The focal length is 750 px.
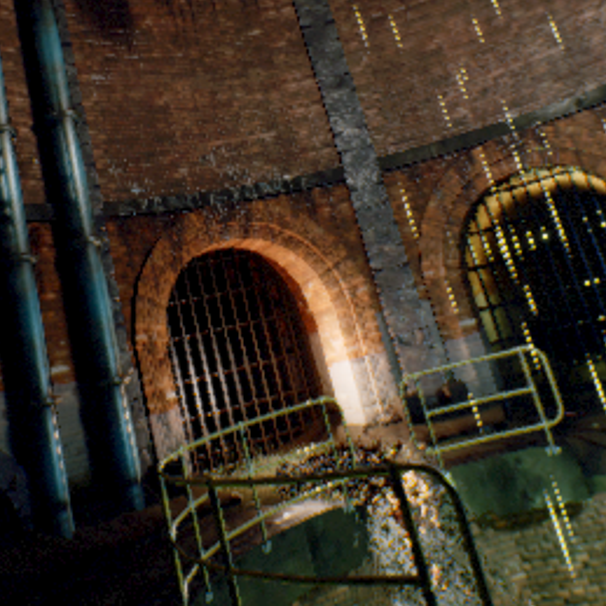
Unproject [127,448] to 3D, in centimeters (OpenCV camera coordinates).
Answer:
(-261, 200, 1134)

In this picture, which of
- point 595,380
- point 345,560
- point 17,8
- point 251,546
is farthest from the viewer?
point 595,380

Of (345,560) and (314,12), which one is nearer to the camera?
(345,560)

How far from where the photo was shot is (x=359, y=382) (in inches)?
560

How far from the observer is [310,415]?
16.9 meters

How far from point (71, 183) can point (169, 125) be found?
9.01 ft

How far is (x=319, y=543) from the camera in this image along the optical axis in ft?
31.9

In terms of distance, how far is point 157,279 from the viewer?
41.9 feet

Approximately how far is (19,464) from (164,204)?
490 cm

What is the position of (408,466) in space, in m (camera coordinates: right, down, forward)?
(0.48, 0.74, 4.02)

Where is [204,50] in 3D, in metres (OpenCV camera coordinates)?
(-1.96, -5.00, 14.08)

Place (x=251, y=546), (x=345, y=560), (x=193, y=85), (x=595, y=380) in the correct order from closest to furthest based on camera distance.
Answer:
(x=251, y=546) → (x=345, y=560) → (x=193, y=85) → (x=595, y=380)

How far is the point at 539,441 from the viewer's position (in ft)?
37.3

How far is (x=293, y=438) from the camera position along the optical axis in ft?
54.4

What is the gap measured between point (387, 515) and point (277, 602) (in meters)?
2.40

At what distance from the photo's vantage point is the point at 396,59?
14542 mm

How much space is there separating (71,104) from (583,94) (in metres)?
8.95

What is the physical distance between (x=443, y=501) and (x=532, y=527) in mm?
1296

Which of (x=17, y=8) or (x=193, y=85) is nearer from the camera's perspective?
(x=17, y=8)

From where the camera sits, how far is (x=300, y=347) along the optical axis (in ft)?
56.5

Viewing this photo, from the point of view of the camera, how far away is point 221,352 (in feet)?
73.3

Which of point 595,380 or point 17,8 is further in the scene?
point 595,380

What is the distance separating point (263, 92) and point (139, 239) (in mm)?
4007
